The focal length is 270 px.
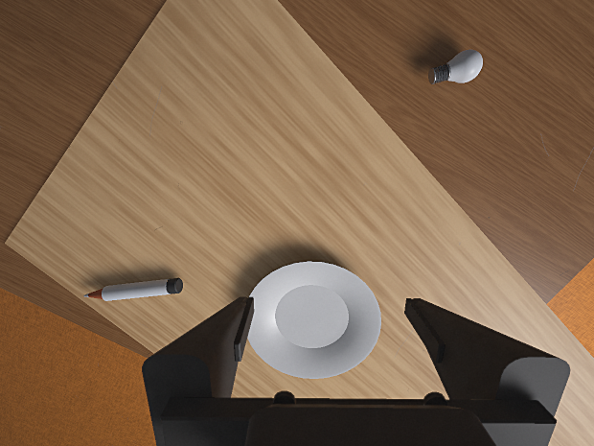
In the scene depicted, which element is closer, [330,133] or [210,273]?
[330,133]

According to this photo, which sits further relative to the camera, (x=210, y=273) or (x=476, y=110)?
(x=210, y=273)

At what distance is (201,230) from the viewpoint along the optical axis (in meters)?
0.27

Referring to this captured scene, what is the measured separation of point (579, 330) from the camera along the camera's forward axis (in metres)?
1.01

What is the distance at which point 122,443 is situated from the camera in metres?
1.29

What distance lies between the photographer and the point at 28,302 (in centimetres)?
108.1

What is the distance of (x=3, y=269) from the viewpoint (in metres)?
0.29

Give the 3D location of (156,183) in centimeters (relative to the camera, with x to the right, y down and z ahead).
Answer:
(-13.4, -3.8, 25.6)

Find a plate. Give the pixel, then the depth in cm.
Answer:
[313, 319], 28.6 cm

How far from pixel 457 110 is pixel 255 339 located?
0.29 m

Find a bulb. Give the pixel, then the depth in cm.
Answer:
(458, 68), 20.3 cm

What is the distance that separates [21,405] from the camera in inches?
48.97

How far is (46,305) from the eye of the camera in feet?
0.99

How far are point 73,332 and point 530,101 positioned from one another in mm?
1542

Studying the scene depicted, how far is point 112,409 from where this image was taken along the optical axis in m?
1.23

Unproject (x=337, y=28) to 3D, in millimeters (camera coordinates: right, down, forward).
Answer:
(33, -156, 216)

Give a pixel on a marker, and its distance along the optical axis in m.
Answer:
(138,290), 0.272 m

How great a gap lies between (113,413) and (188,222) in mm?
1509

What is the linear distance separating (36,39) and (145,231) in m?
0.18
